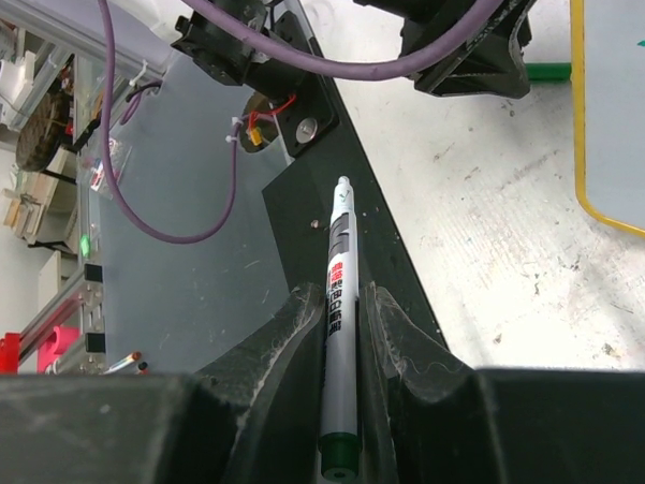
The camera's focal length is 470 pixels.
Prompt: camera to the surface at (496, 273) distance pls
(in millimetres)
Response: 331mm.

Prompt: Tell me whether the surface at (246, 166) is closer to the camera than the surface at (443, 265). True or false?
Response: False.

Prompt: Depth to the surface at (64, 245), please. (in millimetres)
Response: 2494mm.

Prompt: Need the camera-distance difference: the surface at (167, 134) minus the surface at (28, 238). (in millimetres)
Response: -1656mm.

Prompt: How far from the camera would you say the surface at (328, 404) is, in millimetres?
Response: 103mm.

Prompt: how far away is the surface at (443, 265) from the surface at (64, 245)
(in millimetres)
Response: 2567mm.

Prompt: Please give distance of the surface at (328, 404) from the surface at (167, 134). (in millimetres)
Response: 710mm.

